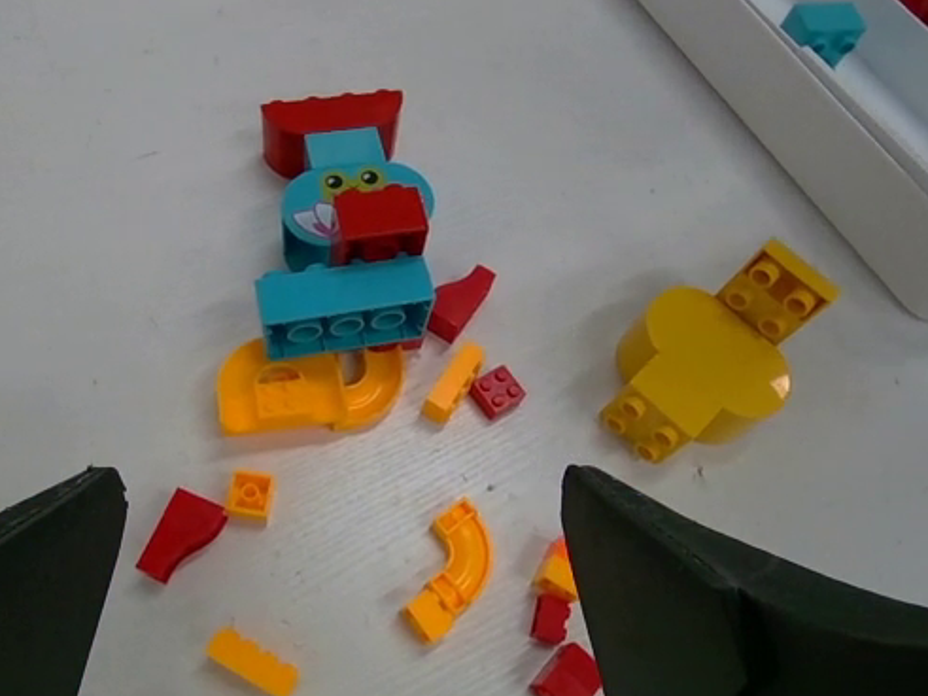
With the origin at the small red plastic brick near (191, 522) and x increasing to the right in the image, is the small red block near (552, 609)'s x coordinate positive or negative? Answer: positive
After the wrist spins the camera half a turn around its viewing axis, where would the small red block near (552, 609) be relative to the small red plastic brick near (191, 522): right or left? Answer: left
